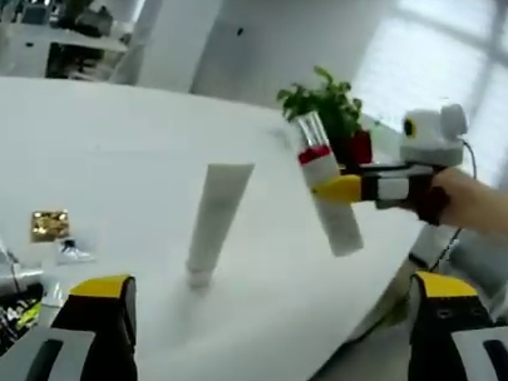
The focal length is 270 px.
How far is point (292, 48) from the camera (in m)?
2.96
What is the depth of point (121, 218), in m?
0.38
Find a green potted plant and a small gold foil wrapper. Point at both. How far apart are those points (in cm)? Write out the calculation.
Green potted plant: at (331, 102), depth ≈ 105.1 cm
Small gold foil wrapper: at (49, 224), depth ≈ 28.0 cm
Gap across the image ≈ 65.2 cm
Depth gap = 105.1 - 28.0 = 77.1 cm
Distance = sqrt(gap across the image^2 + depth gap^2) = sqrt(65.2^2 + 77.1^2) = 101.0 cm
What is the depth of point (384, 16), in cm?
228.5
